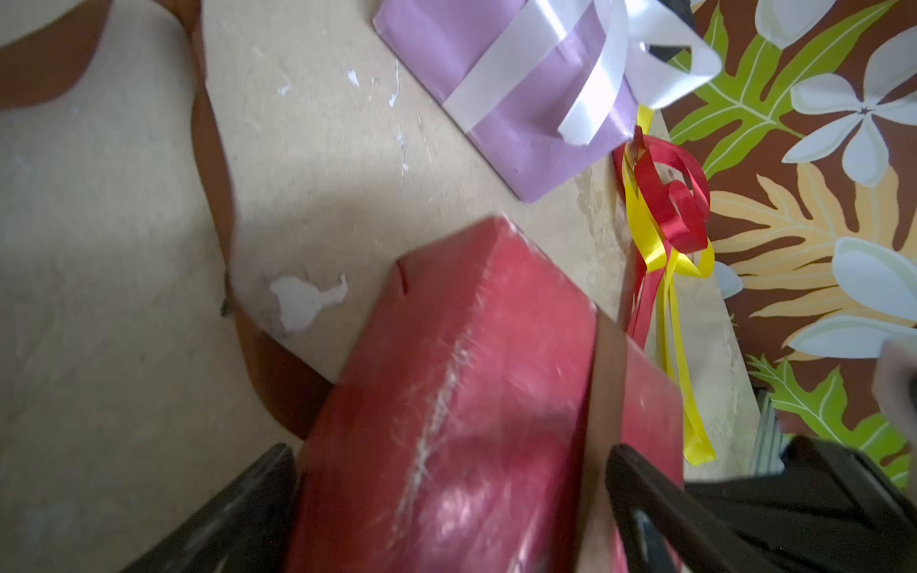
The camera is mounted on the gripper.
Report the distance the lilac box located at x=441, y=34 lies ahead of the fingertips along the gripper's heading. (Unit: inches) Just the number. 5.5
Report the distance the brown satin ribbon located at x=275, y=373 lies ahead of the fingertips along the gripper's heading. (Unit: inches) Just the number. 1.2
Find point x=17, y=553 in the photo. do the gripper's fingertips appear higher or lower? Higher
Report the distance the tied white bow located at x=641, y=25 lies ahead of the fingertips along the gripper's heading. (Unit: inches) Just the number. 5.6
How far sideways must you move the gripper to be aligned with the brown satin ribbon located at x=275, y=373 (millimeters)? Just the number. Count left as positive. 68
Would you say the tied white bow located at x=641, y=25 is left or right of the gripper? right
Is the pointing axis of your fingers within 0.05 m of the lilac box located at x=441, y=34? No
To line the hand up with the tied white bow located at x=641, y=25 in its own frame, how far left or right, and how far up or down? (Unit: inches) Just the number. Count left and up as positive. -3.8, 4.9
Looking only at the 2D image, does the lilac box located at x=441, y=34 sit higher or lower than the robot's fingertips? Higher
